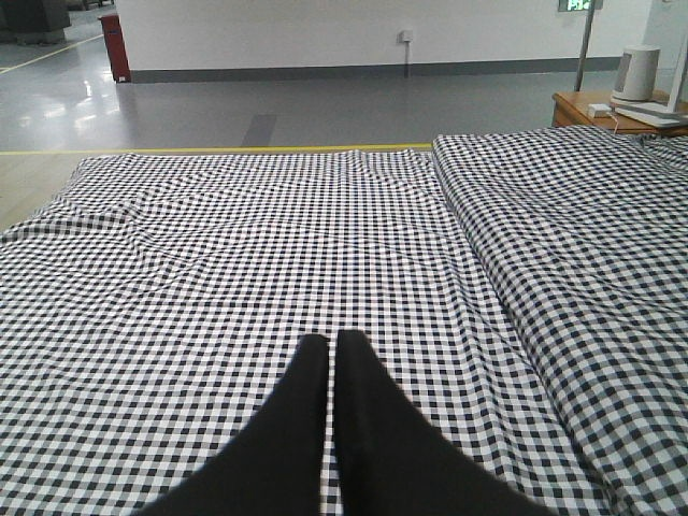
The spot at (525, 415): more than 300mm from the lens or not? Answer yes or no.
Yes
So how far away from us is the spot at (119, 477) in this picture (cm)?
Looks like 61.0cm.
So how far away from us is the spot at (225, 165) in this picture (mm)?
The camera is 1474mm from the spot at (225, 165).
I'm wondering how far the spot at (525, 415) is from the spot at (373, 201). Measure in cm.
Close to 65.9cm.
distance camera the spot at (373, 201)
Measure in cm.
That's 123.5cm.
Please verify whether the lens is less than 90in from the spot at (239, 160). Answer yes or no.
Yes
